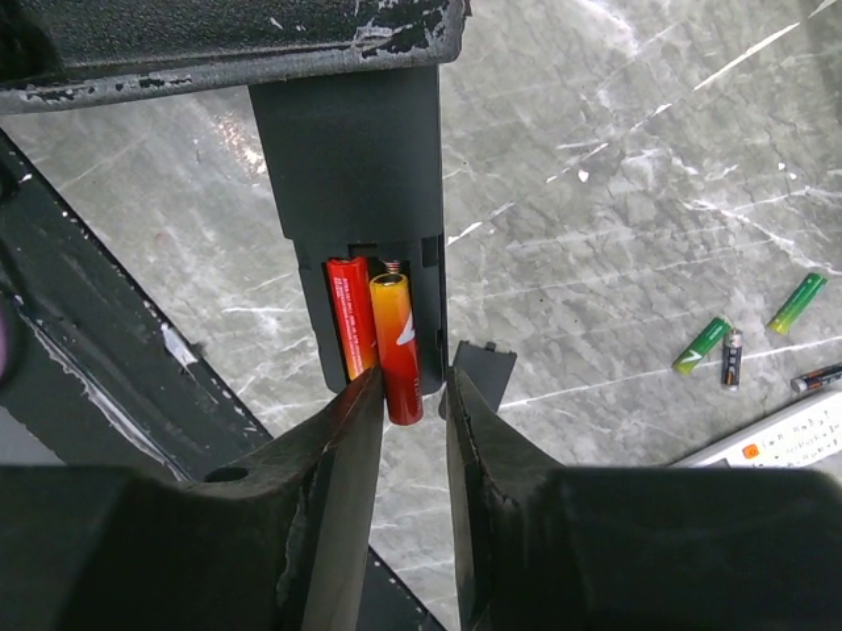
Q: What's the left-right separation from the fingertips to the orange cylindrical battery located at column 397, row 342?
A: left by 0.3 cm
